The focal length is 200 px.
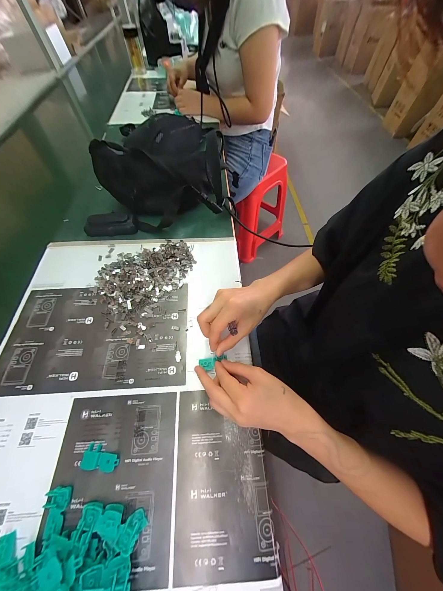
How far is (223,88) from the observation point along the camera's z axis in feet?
2.335

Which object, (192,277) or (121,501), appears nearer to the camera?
(121,501)

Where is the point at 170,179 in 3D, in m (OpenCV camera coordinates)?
(-0.110, -0.244, 0.432)

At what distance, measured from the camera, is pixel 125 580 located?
0.185 m

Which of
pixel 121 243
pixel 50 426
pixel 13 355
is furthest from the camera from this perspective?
pixel 121 243

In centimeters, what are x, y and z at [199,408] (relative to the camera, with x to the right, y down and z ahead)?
(-3.1, 15.9, 27.5)

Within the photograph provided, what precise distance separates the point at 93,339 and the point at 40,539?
0.735 ft

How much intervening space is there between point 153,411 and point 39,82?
1686mm

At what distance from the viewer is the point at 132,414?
0.270 meters

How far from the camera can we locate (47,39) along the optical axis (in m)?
1.051

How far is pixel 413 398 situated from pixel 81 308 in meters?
0.464

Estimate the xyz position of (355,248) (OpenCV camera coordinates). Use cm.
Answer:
(18.1, -6.2, 27.7)

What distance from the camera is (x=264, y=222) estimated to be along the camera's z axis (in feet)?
4.461

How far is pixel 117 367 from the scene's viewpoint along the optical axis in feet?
0.995

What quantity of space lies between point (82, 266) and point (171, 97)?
842 mm

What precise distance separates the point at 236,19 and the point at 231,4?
34mm

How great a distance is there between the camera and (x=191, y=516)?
219 mm

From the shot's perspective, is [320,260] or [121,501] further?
[320,260]

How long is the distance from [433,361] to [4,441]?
49.4cm

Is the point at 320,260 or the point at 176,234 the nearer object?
the point at 320,260

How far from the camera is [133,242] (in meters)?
0.439

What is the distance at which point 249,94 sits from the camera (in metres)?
0.678

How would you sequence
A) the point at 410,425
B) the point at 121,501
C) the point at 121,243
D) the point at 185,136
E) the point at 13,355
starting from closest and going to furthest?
the point at 410,425 < the point at 121,501 < the point at 13,355 < the point at 121,243 < the point at 185,136
